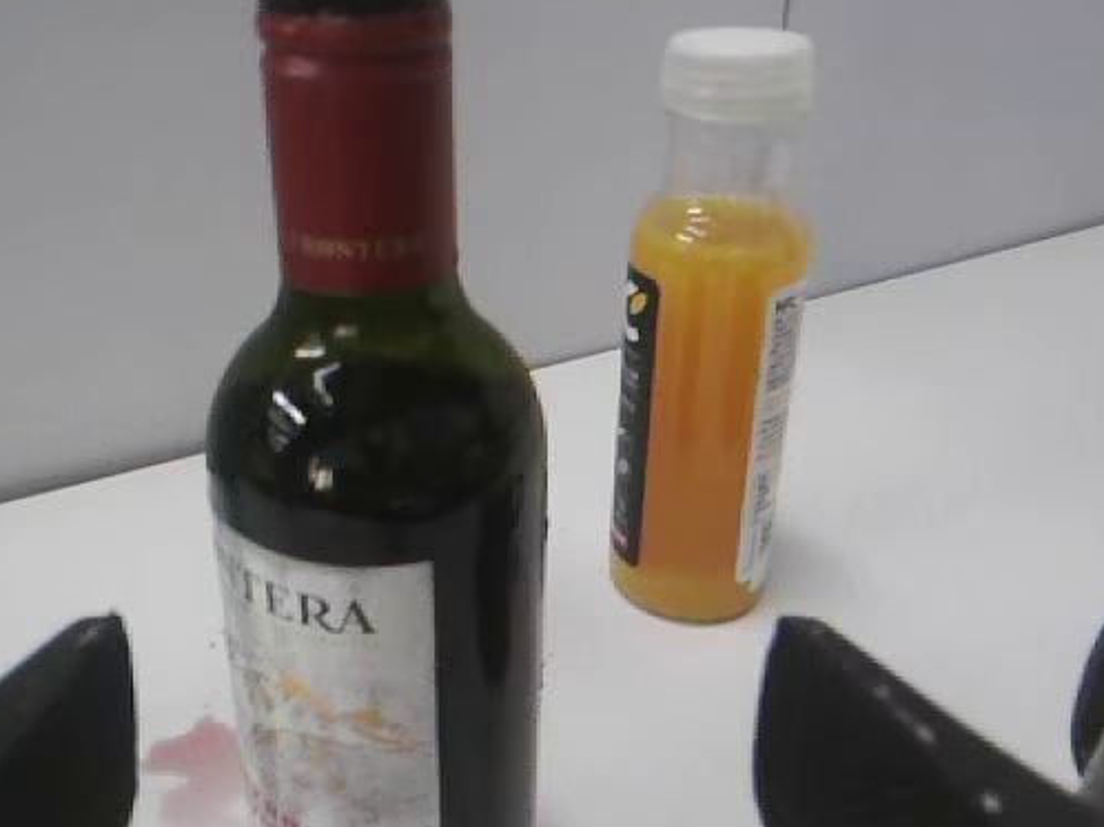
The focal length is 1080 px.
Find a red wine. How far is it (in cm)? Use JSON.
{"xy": [373, 437], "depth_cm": 18.3}
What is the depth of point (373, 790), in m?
0.211
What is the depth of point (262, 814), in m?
0.231
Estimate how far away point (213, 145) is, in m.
0.434
